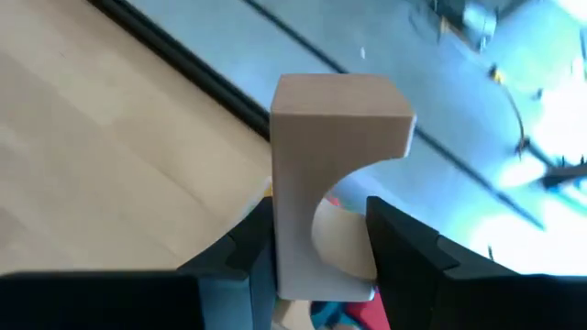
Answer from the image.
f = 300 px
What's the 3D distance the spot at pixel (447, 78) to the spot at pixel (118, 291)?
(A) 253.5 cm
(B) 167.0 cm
A
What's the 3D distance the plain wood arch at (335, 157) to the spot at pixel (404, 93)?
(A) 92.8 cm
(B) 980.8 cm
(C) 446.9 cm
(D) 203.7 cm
D
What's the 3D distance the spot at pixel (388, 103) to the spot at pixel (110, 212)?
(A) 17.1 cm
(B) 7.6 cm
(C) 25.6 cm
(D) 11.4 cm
C
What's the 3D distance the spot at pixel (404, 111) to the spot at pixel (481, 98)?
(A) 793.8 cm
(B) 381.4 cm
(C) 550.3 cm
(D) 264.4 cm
D
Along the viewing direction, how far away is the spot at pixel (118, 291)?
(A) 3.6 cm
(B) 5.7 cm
A
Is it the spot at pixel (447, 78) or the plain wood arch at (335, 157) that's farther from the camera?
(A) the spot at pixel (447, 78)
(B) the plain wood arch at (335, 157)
A
